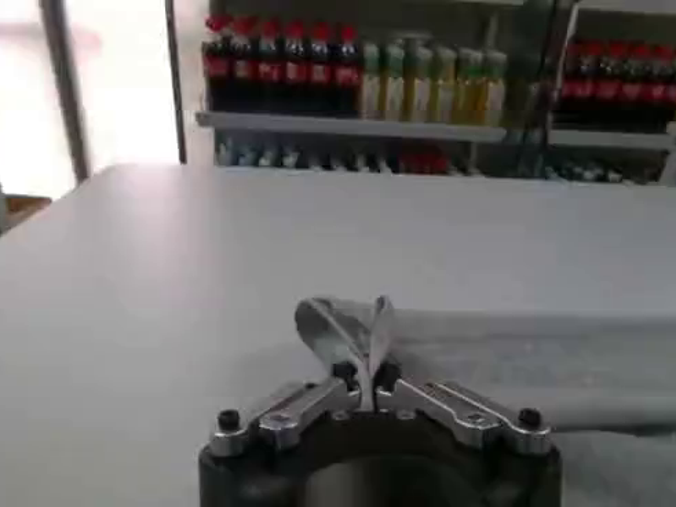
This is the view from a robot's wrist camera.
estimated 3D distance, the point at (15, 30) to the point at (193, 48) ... 886 mm
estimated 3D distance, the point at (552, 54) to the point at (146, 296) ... 1212 mm
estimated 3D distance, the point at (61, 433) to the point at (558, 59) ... 1282 mm
